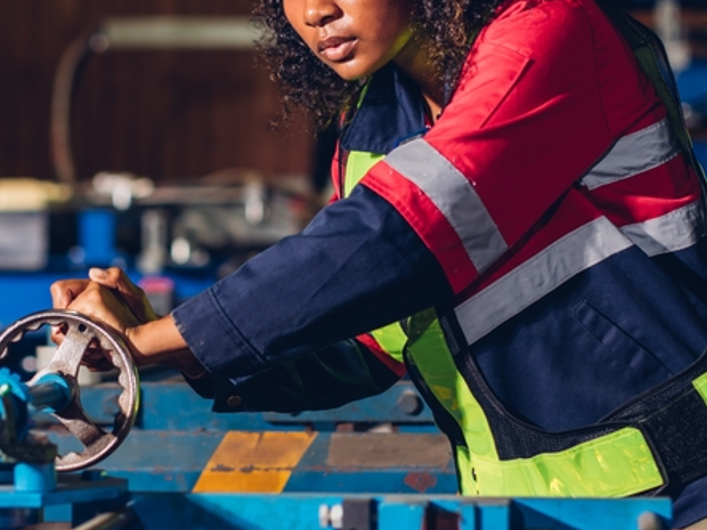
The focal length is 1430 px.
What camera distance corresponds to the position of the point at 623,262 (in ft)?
4.47

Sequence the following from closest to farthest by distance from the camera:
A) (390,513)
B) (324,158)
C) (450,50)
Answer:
(390,513) → (450,50) → (324,158)

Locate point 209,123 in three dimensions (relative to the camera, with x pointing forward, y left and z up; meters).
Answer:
(7.74, 0.78, 0.77)

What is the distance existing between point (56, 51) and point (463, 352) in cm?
666

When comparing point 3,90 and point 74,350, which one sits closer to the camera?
point 74,350

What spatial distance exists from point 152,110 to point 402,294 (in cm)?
661

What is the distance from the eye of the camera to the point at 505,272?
137cm

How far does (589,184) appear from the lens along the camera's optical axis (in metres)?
1.39

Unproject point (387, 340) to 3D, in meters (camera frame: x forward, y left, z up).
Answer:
(1.66, -0.04, -0.09)

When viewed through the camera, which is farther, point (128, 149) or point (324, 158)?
point (128, 149)

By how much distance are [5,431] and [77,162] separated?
6769mm

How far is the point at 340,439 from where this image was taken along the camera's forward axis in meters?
2.20

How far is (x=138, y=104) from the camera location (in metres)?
7.73

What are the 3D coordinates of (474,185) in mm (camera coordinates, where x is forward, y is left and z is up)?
(1277, -106, 70)

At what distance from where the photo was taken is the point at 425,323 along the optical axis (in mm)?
1489

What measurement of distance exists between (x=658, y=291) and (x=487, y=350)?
0.17 metres

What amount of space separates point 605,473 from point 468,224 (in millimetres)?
282

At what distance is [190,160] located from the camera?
305 inches

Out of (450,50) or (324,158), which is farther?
(324,158)

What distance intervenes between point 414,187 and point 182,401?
1.05m

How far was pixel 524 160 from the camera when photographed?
51.4 inches

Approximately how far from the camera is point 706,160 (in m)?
4.10

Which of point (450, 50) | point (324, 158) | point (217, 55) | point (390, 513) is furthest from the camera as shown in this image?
point (217, 55)
